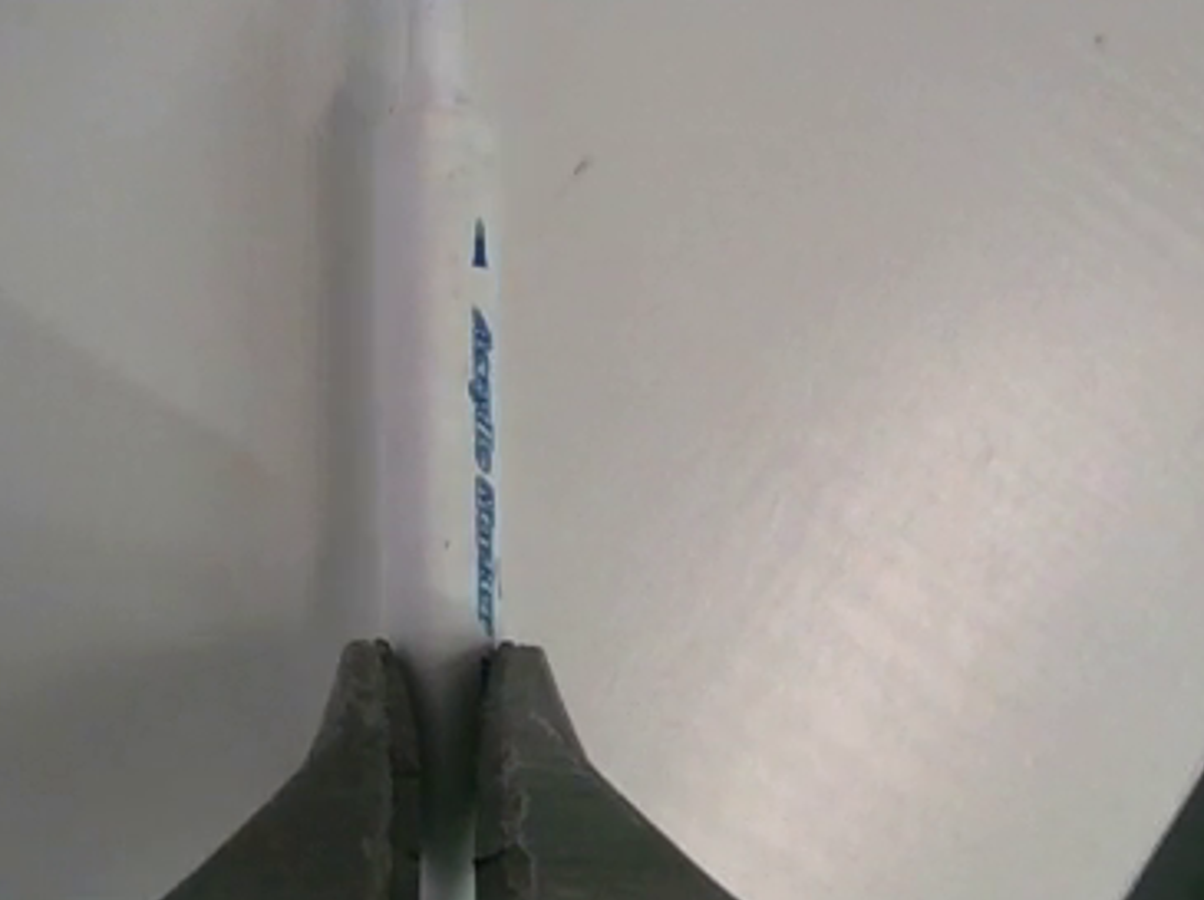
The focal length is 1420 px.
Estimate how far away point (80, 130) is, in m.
0.154
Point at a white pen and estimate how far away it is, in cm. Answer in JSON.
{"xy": [433, 232], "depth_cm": 15.3}
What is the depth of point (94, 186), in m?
0.154
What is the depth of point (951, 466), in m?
0.166
